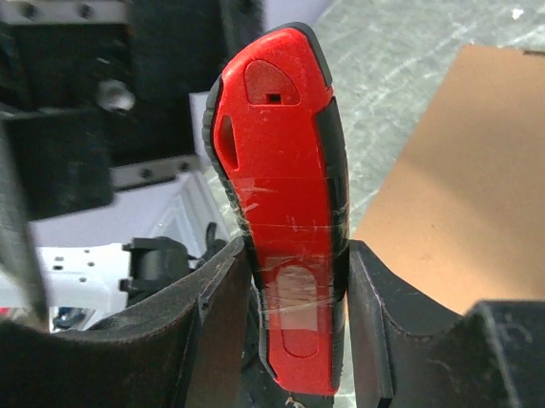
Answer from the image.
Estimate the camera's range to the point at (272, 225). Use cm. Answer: ~13 centimeters.
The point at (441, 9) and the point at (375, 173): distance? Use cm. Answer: ~21 centimeters.
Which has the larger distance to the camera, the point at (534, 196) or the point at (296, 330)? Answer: The point at (534, 196).
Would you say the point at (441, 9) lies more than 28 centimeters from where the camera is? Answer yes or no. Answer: Yes.
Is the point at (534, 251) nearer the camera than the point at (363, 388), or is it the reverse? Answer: The point at (363, 388).
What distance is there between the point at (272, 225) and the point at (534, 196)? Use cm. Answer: ~22 centimeters.
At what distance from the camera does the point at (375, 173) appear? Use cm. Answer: ~46 centimeters.
